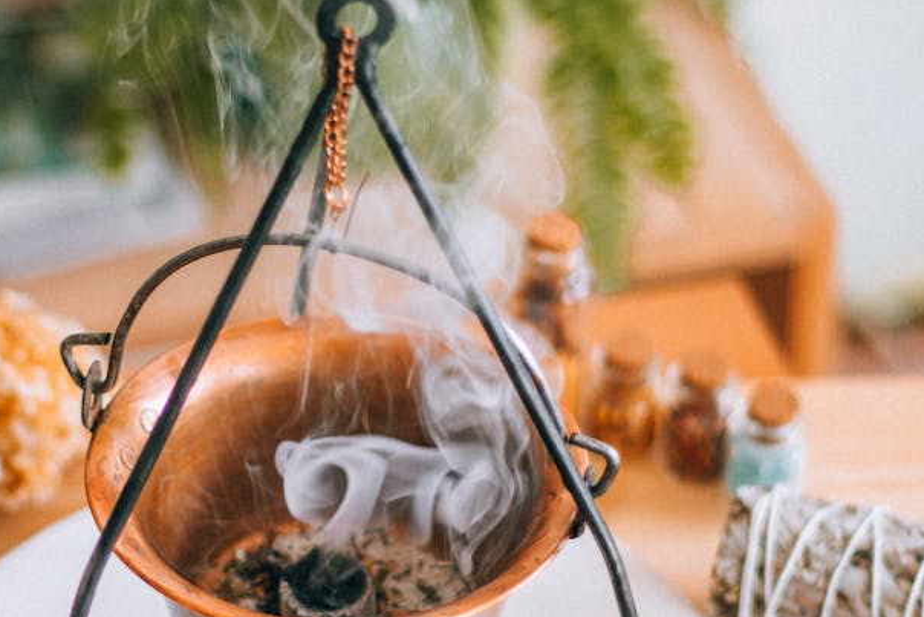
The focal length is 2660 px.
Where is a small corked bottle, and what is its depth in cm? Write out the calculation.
Pixel: (557, 300)
Endpoints: (546, 213), (577, 420)
Span in pixels = √((577 - 546)² + (420 - 213)²) = 209 px
Physical span ≈ 8.5 cm
Depth = focal length × physical span / span in pixels = 2660 × 8.5 / 209 = 108.2 cm
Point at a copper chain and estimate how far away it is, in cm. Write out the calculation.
Pixel: (338, 124)
Endpoints: (334, 216), (348, 26)
Span in pixels = √((348 - 334)² + (216 - 26)²) = 191 px
Physical span ≈ 6.0 cm
Depth = focal length × physical span / span in pixels = 2660 × 6.0 / 191 = 83.6 cm
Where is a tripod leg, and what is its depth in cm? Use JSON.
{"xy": [136, 486], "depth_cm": 83.5}
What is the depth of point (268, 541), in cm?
98.8
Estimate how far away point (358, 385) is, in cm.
96.4
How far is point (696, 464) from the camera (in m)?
1.08
